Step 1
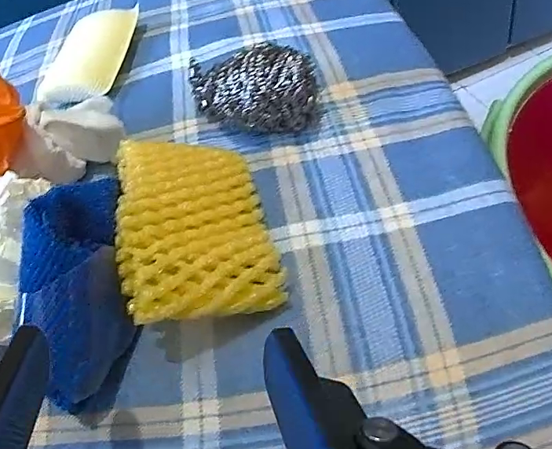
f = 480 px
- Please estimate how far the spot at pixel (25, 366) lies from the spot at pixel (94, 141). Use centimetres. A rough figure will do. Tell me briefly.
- Around 15 cm.
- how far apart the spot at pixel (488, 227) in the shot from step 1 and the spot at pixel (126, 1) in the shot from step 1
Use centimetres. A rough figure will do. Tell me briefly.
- ~33 cm
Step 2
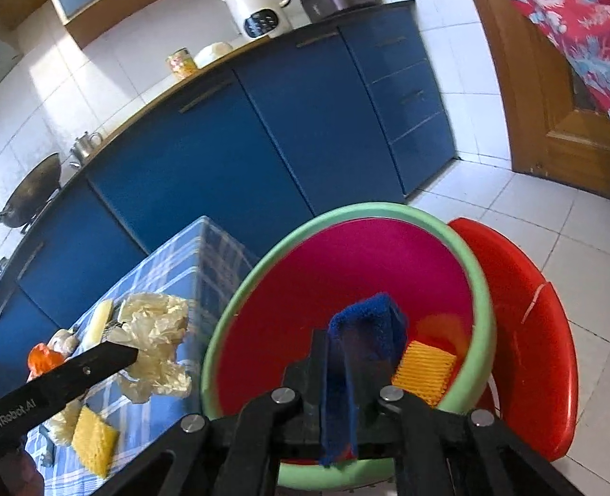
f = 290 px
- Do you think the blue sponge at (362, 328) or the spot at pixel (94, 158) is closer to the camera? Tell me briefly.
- the blue sponge at (362, 328)
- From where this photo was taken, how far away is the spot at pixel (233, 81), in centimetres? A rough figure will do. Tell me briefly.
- About 67 cm.
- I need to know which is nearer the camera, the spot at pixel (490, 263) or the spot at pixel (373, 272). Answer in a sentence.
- The spot at pixel (490, 263) is nearer the lens.
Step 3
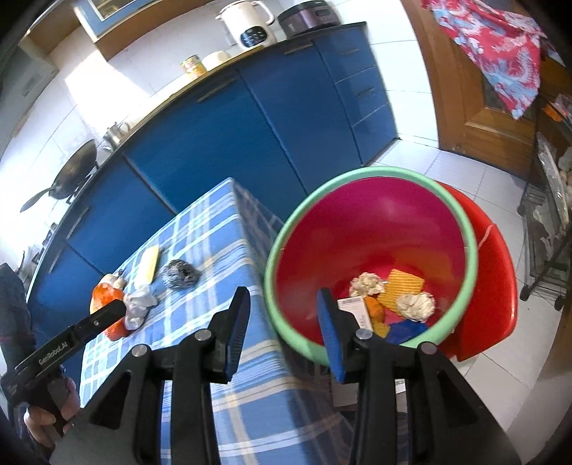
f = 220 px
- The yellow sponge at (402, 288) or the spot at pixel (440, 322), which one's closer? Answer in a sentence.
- The spot at pixel (440, 322) is nearer the lens.
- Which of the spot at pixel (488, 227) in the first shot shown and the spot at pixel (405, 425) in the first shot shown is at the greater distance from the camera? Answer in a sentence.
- It's the spot at pixel (488, 227) in the first shot shown.
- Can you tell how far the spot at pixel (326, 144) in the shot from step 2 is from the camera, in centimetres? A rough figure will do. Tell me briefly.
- About 87 cm from the camera.
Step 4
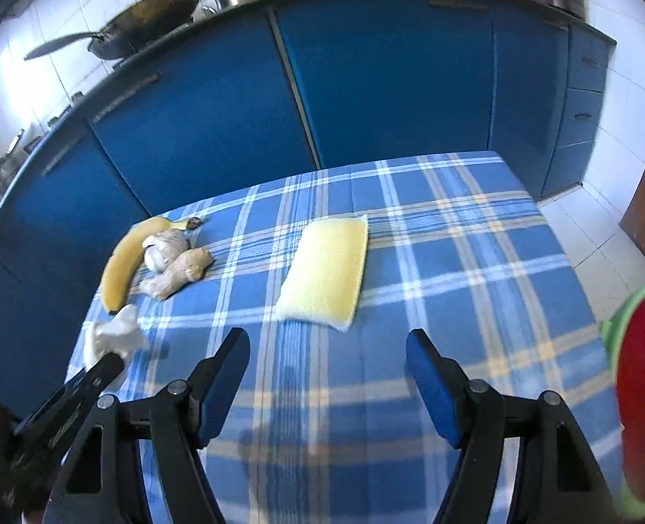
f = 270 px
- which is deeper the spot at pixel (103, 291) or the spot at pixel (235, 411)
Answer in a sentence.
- It would be the spot at pixel (103, 291).
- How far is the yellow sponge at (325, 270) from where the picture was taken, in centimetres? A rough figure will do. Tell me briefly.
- 19 cm or so.
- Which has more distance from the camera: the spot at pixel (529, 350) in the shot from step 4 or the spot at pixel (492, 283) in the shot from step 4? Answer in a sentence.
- The spot at pixel (492, 283) in the shot from step 4 is more distant.
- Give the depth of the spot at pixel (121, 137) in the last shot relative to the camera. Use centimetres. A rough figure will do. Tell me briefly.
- Roughly 36 cm from the viewpoint.
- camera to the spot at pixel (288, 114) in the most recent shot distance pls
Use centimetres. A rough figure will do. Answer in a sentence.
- The camera is 44 cm from the spot at pixel (288, 114) in the most recent shot.
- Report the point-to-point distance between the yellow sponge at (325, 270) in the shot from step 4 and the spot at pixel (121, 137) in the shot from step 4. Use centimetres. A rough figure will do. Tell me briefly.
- Just about 48 cm.
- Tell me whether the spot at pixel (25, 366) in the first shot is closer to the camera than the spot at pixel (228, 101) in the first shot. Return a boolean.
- True
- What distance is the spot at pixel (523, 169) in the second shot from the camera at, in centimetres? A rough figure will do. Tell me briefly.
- Around 90 cm.
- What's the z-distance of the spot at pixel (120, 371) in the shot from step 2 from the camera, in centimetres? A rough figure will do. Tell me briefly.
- 14 cm, roughly.
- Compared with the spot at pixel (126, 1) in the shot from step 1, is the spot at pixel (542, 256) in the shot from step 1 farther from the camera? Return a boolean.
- False
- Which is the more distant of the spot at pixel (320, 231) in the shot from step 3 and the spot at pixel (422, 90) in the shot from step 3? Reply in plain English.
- The spot at pixel (422, 90) in the shot from step 3, I'd say.
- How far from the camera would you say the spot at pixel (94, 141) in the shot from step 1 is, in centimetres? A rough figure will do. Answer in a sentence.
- Its depth is about 22 cm.
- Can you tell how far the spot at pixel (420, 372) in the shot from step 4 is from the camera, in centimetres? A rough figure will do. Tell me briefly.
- 10 cm or so.
